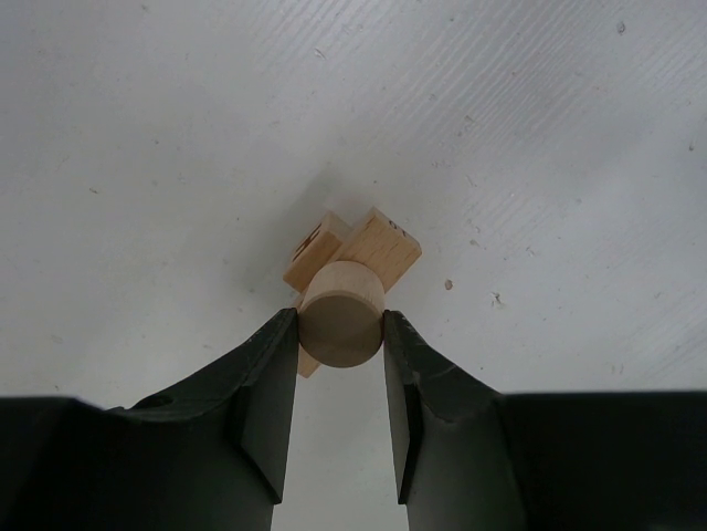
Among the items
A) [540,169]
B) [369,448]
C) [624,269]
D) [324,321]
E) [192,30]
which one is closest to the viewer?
[324,321]

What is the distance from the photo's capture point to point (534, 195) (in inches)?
7.86

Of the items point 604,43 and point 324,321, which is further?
point 604,43

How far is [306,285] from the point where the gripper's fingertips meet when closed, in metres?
0.036

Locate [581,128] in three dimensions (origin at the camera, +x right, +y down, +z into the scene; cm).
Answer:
(9.9, -6.3, 18.8)

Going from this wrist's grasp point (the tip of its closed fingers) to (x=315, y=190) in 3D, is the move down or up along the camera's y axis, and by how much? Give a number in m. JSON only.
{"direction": "up", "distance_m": 0.053}

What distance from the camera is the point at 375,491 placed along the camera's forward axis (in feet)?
0.905

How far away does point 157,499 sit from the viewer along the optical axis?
2.13 inches

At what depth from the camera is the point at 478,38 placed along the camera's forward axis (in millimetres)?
173

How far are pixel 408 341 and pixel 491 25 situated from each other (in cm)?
13.7

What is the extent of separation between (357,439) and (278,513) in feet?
0.272

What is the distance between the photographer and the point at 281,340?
11.6 centimetres

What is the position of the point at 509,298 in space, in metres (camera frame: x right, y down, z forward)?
(0.078, 0.013, 0.221)

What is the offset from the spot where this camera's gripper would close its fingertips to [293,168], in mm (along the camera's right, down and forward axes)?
(-22, -62, 44)

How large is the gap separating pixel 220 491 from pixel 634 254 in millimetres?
219

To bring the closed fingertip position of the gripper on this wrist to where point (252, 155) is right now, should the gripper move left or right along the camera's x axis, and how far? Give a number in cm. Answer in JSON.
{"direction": "left", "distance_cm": 4.0}

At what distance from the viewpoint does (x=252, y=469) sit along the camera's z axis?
0.284ft

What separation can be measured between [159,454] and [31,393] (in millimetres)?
255

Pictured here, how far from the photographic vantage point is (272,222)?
0.203 m

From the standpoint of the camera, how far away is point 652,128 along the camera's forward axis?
18.8 cm

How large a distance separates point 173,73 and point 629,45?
0.187 metres

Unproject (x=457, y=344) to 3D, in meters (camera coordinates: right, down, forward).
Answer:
(0.054, 0.039, 0.232)

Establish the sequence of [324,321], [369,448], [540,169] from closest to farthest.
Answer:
[324,321] → [540,169] → [369,448]

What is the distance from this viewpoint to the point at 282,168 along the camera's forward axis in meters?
0.193

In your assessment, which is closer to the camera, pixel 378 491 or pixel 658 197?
pixel 658 197

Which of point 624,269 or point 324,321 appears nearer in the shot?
point 324,321

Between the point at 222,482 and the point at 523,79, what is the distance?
0.602 feet
